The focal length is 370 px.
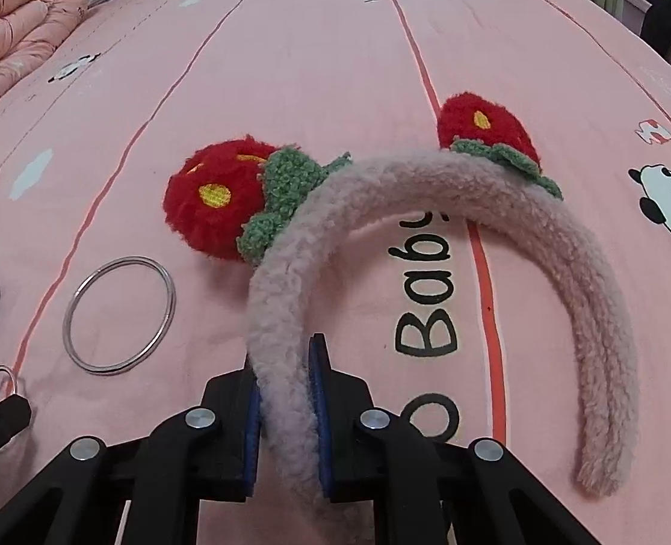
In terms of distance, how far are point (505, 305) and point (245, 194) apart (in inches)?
4.72

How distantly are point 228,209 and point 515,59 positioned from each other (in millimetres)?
301

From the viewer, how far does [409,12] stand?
36.4 cm

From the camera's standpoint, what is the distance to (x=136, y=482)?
0.174 feet

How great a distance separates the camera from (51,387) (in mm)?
147

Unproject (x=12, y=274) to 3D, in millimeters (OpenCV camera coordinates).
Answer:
(-238, 3, 198)

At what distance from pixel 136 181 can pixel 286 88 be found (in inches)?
5.63

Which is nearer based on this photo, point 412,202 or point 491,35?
point 412,202

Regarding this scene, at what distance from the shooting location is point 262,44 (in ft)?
1.148

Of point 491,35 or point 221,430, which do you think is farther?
point 491,35

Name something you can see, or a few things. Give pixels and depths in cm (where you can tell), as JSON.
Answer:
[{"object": "pink bedsheet", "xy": [283, 51], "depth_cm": 32.8}, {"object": "plain silver bangle", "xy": [121, 314]}, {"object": "fuzzy pink headband", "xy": [464, 201], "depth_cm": 16.0}]

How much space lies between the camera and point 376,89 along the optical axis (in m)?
0.259

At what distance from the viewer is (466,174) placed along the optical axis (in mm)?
150

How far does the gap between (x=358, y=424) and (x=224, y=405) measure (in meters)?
0.033

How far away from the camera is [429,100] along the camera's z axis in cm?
24.2

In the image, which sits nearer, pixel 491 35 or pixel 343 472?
pixel 343 472

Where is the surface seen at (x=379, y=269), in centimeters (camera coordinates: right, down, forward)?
(2.0, -0.1, 16.5)

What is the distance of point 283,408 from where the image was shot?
9.7cm
